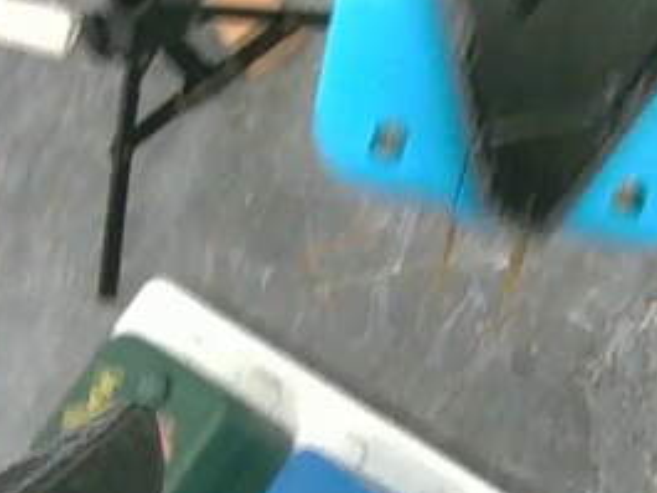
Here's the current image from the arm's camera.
point (643, 278) distance to camera	16 in
range to point (477, 283)	17 in
closer one (point (445, 107), point (546, 382))	point (445, 107)
camera-to-point (219, 184) distance	19 in
point (626, 348) z-depth	16 in
point (254, 400) depth value	16 in
point (477, 283) to point (254, 400) straight line	4 in
